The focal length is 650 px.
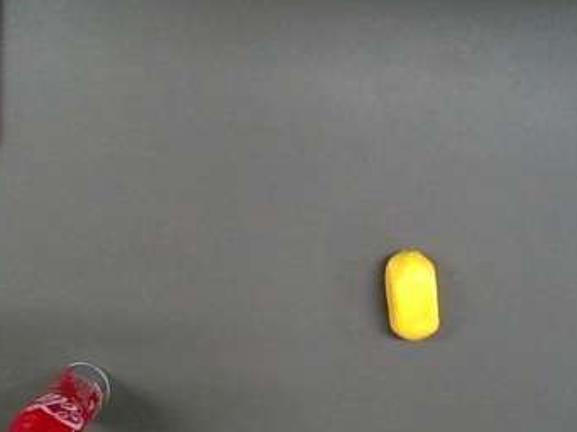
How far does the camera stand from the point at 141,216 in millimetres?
612

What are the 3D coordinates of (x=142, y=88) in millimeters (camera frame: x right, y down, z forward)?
(-132, -115, 599)

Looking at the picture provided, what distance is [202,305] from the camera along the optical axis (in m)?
0.62

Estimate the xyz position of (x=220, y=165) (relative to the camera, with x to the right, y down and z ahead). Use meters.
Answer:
(-0.063, -0.046, 0.607)

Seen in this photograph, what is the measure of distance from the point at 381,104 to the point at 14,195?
1.151 ft

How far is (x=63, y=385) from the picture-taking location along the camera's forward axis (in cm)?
57.2

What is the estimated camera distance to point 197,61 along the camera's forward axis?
597mm

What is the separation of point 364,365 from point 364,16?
1.065ft

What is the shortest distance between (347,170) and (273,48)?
128mm

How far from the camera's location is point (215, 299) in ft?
2.04

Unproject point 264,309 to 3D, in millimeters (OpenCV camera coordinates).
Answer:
(-23, 90, 622)

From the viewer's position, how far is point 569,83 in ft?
1.97

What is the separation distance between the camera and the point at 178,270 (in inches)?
24.31

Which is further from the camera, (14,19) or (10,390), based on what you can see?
(10,390)

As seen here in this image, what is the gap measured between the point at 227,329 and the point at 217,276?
0.05m

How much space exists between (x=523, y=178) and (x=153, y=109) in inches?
13.68

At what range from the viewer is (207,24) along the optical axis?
593 mm

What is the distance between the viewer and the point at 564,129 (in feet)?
1.98

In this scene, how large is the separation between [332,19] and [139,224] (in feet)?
0.84
